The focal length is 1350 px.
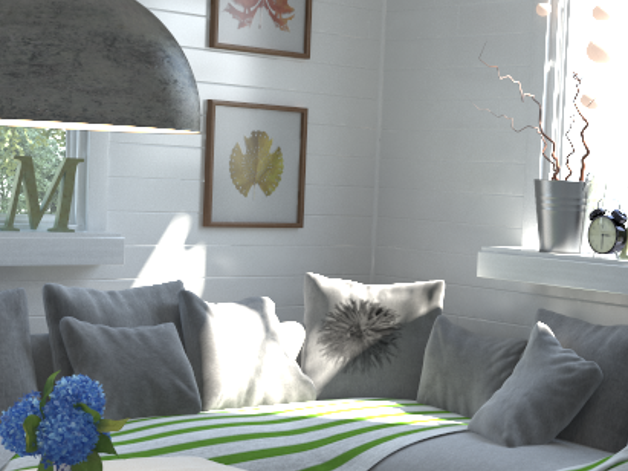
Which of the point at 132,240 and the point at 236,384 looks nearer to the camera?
the point at 236,384

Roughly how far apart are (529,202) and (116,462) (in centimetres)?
291

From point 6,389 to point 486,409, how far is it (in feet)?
5.83

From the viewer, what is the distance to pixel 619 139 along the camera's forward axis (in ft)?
19.0

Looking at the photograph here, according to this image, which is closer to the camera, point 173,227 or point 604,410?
point 604,410

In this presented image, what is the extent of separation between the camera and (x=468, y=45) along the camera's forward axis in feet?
21.0

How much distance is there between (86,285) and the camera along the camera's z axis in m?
5.95

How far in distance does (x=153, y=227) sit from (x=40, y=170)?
0.57m

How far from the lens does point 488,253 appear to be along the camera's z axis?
590 centimetres

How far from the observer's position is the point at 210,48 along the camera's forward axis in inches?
247

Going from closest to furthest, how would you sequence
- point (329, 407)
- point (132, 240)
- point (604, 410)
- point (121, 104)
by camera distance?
point (121, 104), point (604, 410), point (329, 407), point (132, 240)

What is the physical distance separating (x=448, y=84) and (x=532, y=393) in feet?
6.50

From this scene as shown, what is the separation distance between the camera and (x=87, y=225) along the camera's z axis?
19.4ft

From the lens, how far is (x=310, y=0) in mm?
6557

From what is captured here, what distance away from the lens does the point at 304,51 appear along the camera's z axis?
6566mm

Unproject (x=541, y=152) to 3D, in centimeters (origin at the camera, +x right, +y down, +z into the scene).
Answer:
(102, -38, 604)

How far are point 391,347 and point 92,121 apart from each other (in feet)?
11.6

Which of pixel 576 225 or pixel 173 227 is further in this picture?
pixel 173 227

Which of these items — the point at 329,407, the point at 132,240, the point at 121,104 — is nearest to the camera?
the point at 121,104

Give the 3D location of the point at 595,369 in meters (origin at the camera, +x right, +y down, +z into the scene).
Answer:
(1.06, 0.51, 5.04)

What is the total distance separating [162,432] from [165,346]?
468 millimetres

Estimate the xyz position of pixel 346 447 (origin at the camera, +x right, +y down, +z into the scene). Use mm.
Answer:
(121, 794, 5085)

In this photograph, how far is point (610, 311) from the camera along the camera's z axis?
5.73 meters
